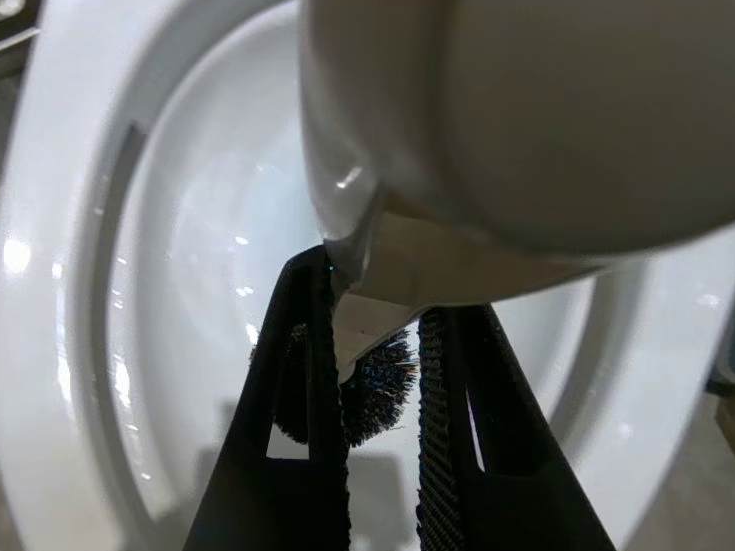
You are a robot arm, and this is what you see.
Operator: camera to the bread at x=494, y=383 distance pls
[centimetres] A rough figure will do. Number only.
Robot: not in this picture
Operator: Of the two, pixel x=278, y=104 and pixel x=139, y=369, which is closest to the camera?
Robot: pixel x=139, y=369
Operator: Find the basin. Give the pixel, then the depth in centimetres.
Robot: x=69, y=291, 30 centimeters
